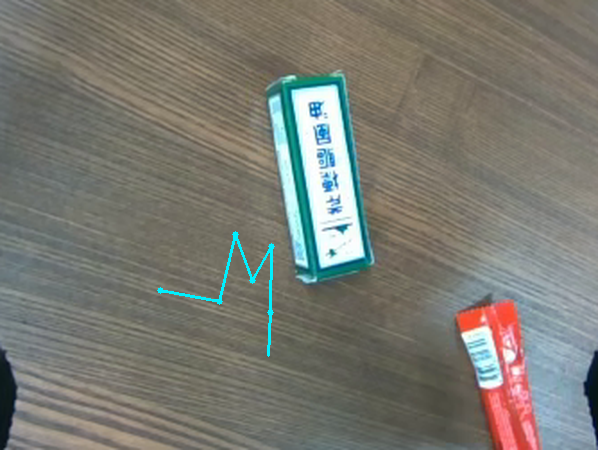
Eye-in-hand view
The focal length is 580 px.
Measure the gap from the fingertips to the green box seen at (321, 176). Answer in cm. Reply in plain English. That's about 17.8 cm.
